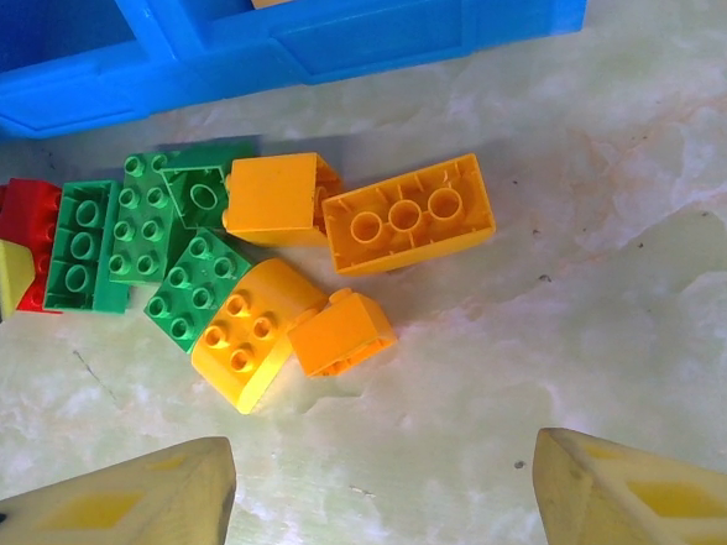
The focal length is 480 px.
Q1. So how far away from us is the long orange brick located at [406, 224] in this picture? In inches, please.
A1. 7.6 inches from the camera.

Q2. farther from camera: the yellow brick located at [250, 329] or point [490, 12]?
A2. The yellow brick located at [250, 329] is the farther one.

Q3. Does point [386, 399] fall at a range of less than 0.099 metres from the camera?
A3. Nope.

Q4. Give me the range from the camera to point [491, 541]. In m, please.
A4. 0.179 metres or so.

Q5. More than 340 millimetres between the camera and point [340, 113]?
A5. Nope.

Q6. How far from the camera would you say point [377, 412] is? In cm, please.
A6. It's roughly 20.0 centimetres from the lens.

